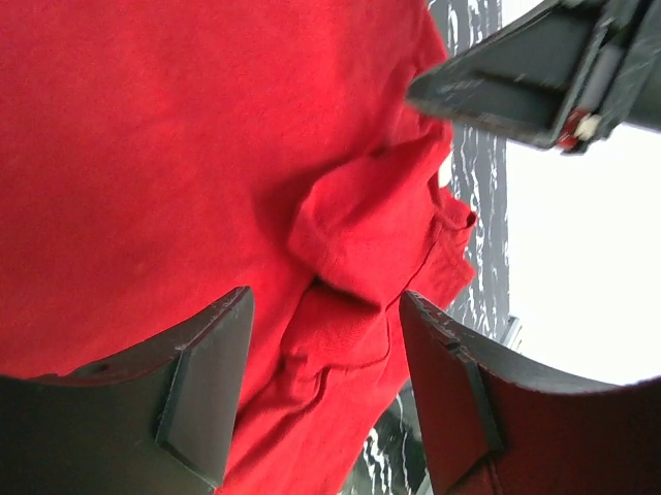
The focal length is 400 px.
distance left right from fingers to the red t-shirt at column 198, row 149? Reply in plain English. Looks like 2.2 inches left.
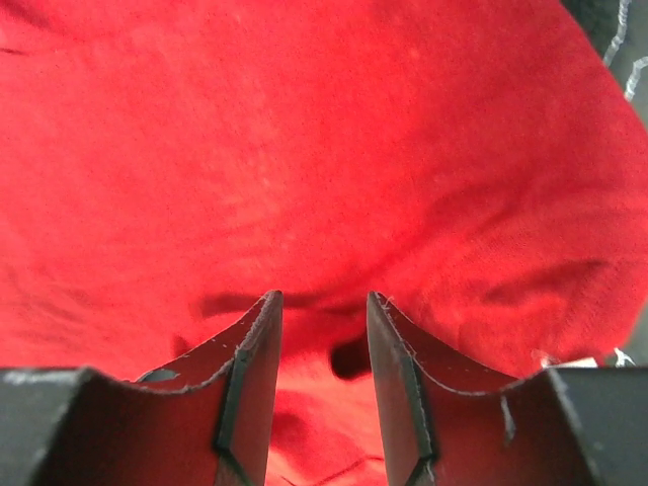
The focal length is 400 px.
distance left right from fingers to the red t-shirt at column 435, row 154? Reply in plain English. Looks like 1.8 inches right.
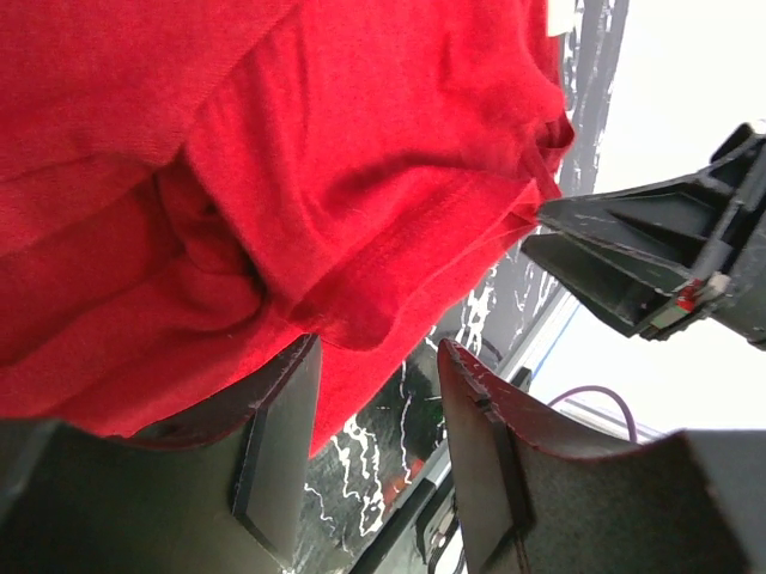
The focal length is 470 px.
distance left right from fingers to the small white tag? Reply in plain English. Looks like 3.9 inches right.
